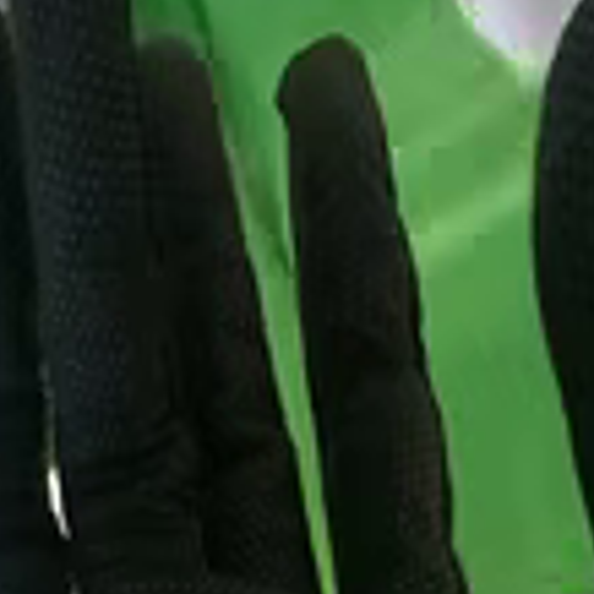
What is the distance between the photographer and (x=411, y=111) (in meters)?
1.23

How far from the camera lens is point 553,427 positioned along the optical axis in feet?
4.41

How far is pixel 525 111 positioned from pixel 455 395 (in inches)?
13.98

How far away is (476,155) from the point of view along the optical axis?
1231 mm

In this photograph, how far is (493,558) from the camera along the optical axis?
1407 millimetres

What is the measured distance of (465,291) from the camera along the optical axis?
1312 mm

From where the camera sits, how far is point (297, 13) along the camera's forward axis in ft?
4.05

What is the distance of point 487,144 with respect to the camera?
1224 mm

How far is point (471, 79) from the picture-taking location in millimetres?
1203

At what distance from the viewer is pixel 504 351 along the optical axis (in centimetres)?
132.7

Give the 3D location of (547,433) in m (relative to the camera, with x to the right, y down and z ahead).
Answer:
(0.513, 0.160, 1.346)

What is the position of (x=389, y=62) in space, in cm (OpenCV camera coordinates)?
(17.2, -25.2, 121.4)

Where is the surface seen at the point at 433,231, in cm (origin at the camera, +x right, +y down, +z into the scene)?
(26.7, -7.3, 127.7)
